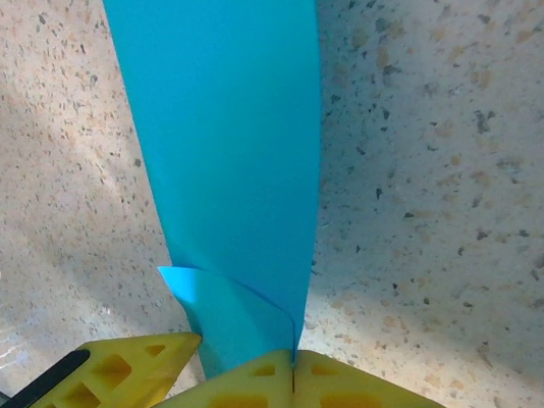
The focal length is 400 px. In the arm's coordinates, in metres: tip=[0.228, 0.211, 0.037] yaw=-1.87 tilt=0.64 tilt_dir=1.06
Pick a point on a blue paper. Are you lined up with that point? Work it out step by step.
Blue paper: pixel (218, 50)
Going straight down, the gripper lands at: (352, 316)
Offset right in the picture: about -0.044 m
Offset up in the picture: about 0.073 m
Picture right, in the arm's axes = (cos(yaw), sin(yaw)) = (cos(-1.87), sin(-1.87)) = (-0.295, -0.956)
Picture up, in the arm's axes = (-sin(yaw), cos(yaw)) = (0.956, -0.295)
Move = offset right * picture right + offset up * picture up = -0.044 * (-0.295, -0.956) + 0.073 * (0.956, -0.295) = (0.083, 0.021) m
Target = tip + move = (0.228, 0.211) + (0.083, 0.021) = (0.311, 0.232) m
Distance to move = sqrt(0.083^2 + 0.021^2) = 0.086 m
Lined up (within 0.02 m)? 0.086 >= 0.02, so no
